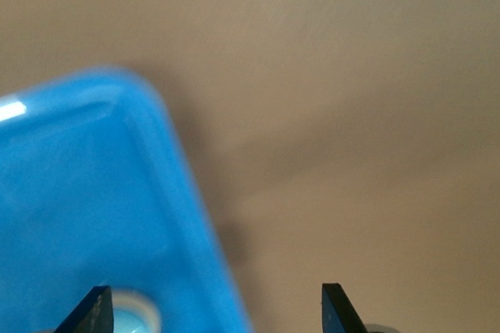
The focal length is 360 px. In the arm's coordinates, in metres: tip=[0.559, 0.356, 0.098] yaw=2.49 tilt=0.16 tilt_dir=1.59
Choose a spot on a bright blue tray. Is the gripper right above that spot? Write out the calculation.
Bright blue tray: pixel (71, 197)
Where the gripper would land: (210, 210)
Offset right in the picture: about -0.095 m
Offset up in the picture: about 0.016 m
Picture right, in the arm's axes = (cos(yaw), sin(yaw)) = (cos(2.49), sin(2.49)) = (-0.795, 0.606)
Picture up, in the arm's axes = (-sin(yaw), cos(yaw)) = (-0.606, -0.795)
Move = offset right * picture right + offset up * picture up = -0.095 * (-0.795, 0.606) + 0.016 * (-0.606, -0.795) = (0.066, -0.070) m
Target = tip + move = (0.559, 0.356) + (0.066, -0.070) = (0.625, 0.286) m
Length of the move = sqrt(0.066^2 + (-0.070)^2) = 0.096 m
Lined up (within 0.02 m)? 0.096 >= 0.02, so no
